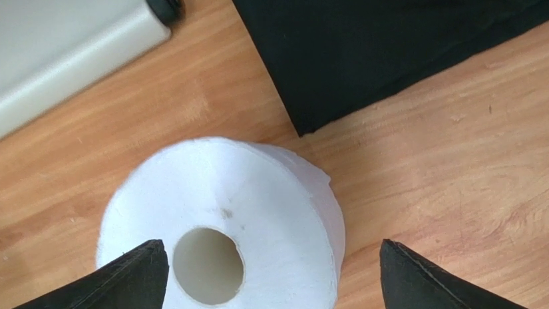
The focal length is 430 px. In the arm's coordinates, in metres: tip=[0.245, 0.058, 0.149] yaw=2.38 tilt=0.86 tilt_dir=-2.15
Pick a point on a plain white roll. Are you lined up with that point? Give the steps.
Plain white roll: at (222, 262)
Going straight down, the gripper lands at: (288, 237)
Offset right in the image ≈ -0.034 m
Offset up in the image ≈ -0.014 m
Image right, in the arm's axes = (cos(yaw), sin(yaw)) = (cos(2.38), sin(2.38)) = (-0.724, 0.690)
Image up, in the arm's axes = (-sin(yaw), cos(yaw)) = (-0.690, -0.724)
Move = offset right · image right + offset up · image up = -0.034 · (-0.724, 0.690) + (-0.014) · (-0.690, -0.724) = (0.034, -0.013) m
Target = tip + move = (0.245, 0.058) + (0.034, -0.013) = (0.279, 0.045) m
Length of the move = √(0.034² + (-0.013)²) = 0.036 m
Lined up (within 0.02 m)? 0.036 ≥ 0.02, so no
